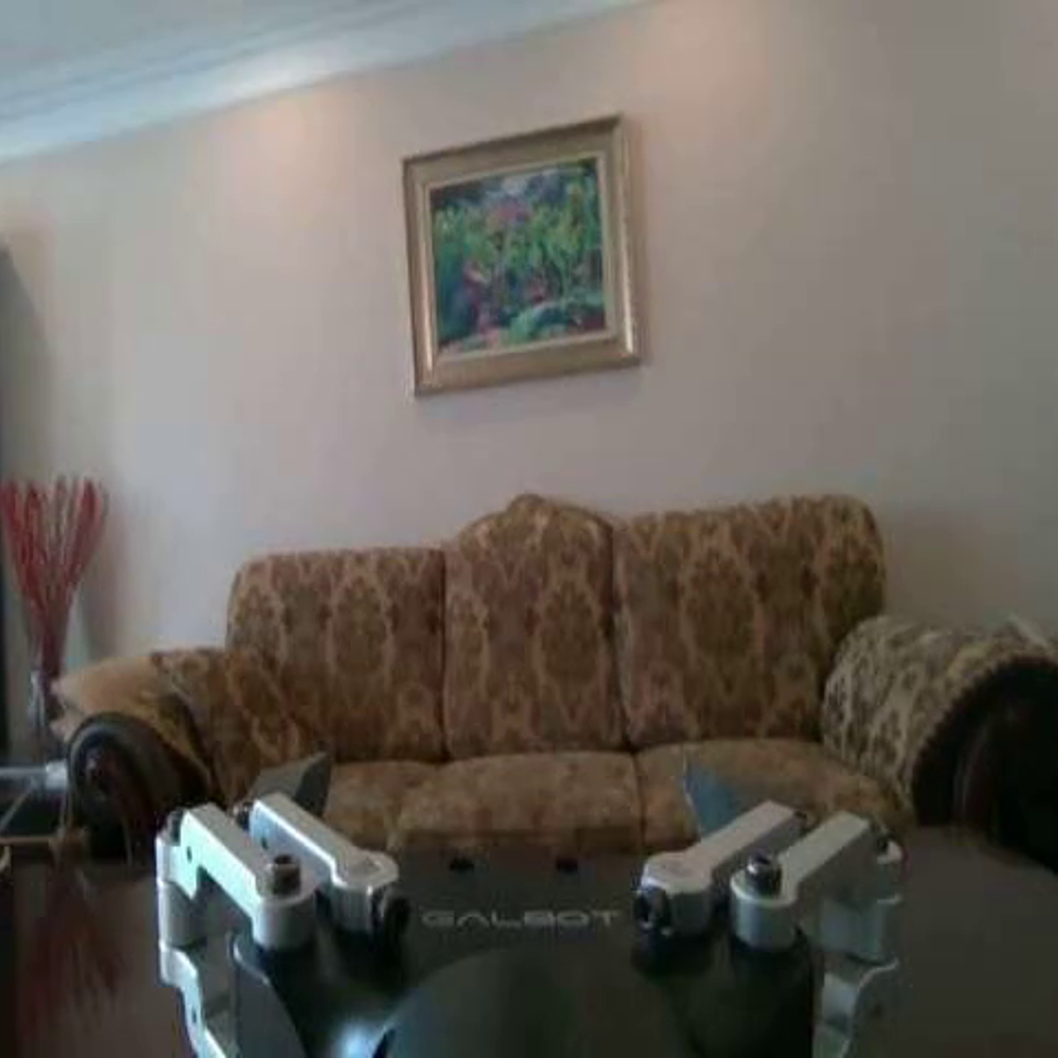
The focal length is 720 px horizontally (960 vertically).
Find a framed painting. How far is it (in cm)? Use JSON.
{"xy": [514, 221], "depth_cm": 255.5}
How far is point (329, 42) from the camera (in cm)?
272.1
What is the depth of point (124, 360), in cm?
285.0
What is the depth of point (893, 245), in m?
2.324
